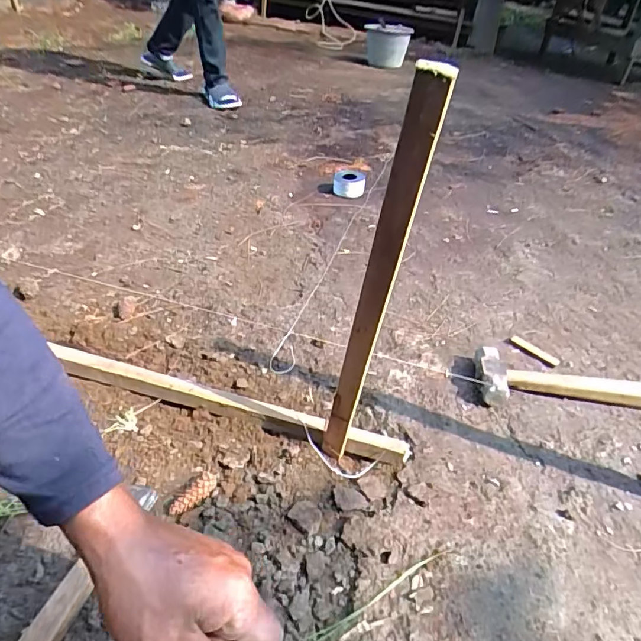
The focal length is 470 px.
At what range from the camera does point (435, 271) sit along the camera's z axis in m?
1.00

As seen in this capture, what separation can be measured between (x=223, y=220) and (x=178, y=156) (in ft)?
1.08

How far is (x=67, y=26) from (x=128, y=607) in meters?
2.44

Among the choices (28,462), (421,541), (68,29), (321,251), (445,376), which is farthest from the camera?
(68,29)

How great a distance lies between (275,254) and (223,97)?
0.89 metres

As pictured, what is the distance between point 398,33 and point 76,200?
1.92m

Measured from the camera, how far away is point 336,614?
509 millimetres

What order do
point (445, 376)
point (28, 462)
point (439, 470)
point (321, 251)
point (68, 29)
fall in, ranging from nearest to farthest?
point (28, 462)
point (439, 470)
point (445, 376)
point (321, 251)
point (68, 29)

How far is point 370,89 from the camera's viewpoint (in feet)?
6.75

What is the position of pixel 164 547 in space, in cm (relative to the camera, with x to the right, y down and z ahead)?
(-9.5, 13.9, 29.0)

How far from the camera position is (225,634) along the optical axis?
28.2cm

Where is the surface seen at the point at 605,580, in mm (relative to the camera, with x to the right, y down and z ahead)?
(328, 300, 544)

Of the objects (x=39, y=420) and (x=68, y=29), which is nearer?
(x=39, y=420)

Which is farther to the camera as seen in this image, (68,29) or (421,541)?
(68,29)

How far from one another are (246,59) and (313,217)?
1287mm

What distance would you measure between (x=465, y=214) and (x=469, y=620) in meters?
0.96

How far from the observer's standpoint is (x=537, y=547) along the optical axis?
1.856 feet

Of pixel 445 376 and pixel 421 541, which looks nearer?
pixel 421 541

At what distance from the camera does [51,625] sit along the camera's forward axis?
453 millimetres

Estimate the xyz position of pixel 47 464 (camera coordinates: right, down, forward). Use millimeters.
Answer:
(-162, 85, 280)

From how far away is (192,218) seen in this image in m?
1.08

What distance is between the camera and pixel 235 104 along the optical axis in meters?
1.60

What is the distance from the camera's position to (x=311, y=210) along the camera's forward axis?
1160 mm
